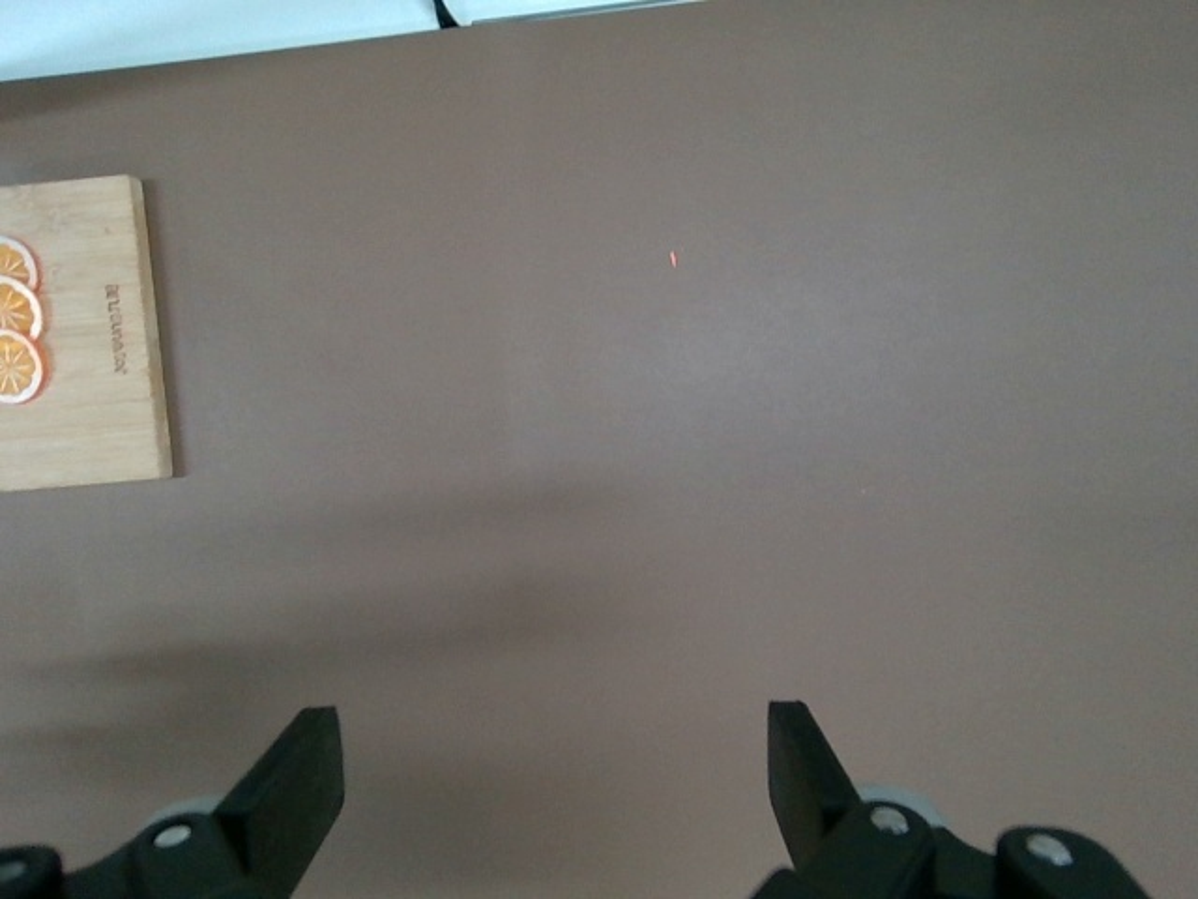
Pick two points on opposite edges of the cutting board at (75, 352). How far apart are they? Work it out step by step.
True span ≈ 23.5 cm
Edges: (62, 182), (86, 483)
Span in pixels = √((86 - 62)² + (483 - 182)²) = 302 px
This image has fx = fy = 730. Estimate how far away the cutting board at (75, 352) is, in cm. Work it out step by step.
Distance = focal length × true span / span in pixels = 730 × 23.5 / 302 = 56.8 cm
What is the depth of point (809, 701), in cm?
56.1
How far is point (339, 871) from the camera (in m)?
0.588
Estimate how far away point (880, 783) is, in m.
0.560
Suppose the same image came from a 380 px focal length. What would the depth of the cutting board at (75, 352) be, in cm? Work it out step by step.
Distance = focal length × true span / span in pixels = 380 × 23.5 / 302 = 29.6 cm
